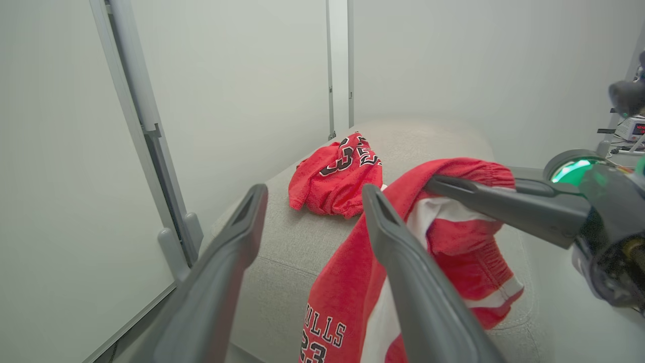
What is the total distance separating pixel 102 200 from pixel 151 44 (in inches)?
14.27

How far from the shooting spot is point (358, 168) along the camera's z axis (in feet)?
1.359

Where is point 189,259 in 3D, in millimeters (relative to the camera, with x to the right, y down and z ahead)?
(-395, 253, 722)

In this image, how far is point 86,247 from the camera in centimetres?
48.3

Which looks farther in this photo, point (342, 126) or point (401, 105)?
point (342, 126)

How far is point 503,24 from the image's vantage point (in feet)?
3.149

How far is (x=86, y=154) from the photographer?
0.468 m

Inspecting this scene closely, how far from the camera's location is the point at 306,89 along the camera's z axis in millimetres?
1213

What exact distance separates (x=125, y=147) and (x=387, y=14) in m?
1.167

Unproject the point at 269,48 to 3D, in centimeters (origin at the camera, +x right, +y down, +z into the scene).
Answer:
(-20.0, -47.4, 92.2)

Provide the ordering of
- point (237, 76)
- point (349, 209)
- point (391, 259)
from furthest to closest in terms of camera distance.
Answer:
point (237, 76)
point (349, 209)
point (391, 259)

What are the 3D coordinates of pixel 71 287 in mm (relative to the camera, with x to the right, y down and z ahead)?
(-499, 225, 461)

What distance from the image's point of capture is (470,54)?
105.1cm

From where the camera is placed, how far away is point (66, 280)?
0.452m

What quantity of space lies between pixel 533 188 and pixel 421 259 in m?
0.125

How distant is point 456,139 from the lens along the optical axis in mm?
770

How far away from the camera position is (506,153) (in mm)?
1141

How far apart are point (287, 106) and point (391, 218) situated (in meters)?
1.063

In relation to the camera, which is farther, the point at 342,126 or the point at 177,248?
the point at 342,126

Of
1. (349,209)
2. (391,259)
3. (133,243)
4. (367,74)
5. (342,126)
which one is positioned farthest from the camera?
(342,126)

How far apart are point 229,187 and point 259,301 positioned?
531mm

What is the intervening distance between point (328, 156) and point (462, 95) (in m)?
0.985
